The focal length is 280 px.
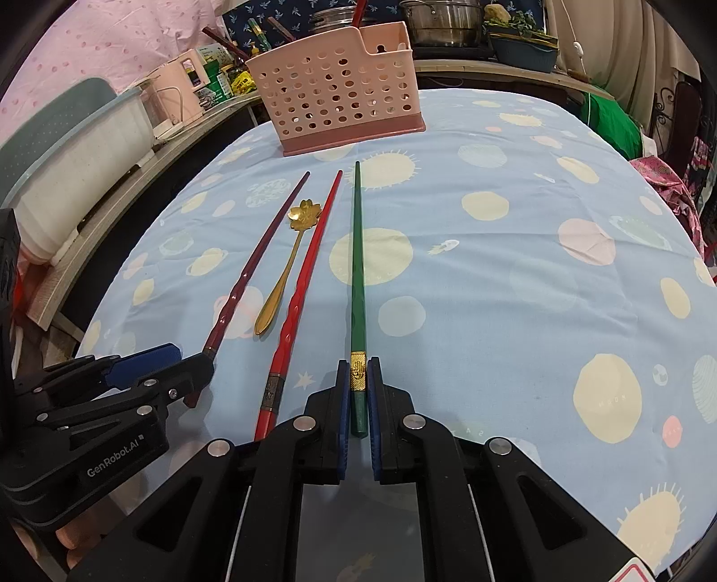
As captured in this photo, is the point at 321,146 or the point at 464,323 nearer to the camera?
the point at 464,323

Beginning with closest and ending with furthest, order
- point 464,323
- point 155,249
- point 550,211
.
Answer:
point 464,323 < point 550,211 < point 155,249

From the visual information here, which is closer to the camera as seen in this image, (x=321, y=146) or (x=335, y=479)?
(x=335, y=479)

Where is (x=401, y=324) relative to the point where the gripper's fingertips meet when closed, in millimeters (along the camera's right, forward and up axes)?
(20, 10, 24)

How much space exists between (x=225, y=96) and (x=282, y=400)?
103.7cm

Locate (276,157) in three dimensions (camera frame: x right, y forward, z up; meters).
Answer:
(-0.112, 0.326, 0.193)

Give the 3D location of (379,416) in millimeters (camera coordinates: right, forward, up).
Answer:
(6, 81, -36)

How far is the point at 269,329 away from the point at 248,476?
0.103 metres

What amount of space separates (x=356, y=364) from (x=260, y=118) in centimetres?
88.5

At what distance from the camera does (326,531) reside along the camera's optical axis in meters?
0.087

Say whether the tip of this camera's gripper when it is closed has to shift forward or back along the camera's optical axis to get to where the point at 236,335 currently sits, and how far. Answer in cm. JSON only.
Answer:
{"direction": "forward", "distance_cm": 3.0}

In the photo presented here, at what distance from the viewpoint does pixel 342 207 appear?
0.210m

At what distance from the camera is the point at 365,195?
0.213 metres

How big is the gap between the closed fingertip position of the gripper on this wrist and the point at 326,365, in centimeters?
1.9

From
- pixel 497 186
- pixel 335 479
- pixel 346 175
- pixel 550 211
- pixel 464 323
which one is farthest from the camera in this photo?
pixel 346 175

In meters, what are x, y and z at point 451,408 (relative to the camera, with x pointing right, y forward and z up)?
(0.039, 0.109, -0.046)

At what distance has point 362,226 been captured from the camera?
0.625 feet

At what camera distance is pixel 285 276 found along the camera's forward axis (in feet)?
0.585

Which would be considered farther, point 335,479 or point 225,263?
point 225,263

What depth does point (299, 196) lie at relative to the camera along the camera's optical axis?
0.239 meters

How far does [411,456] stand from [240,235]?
0.223m

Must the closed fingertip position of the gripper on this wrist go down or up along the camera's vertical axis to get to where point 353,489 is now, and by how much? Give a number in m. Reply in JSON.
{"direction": "down", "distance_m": 0.043}

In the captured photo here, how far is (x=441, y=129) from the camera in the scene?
269mm

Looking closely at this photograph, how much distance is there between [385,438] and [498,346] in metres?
0.078

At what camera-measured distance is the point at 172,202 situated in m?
0.345

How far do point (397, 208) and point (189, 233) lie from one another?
8.88 inches

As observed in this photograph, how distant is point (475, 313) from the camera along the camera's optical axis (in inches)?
5.21
